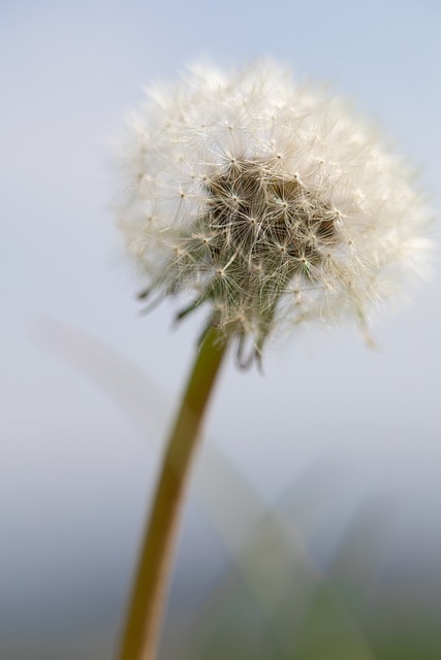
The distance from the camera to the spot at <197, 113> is 17.2cm.
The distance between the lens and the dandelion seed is 15.8cm.
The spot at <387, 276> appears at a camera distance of 17.1cm.
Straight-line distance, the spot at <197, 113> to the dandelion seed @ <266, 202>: 2.1cm.
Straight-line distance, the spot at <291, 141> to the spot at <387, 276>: 2.3cm.
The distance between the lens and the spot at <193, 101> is 17.5cm.
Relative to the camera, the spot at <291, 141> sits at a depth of 16.3cm.
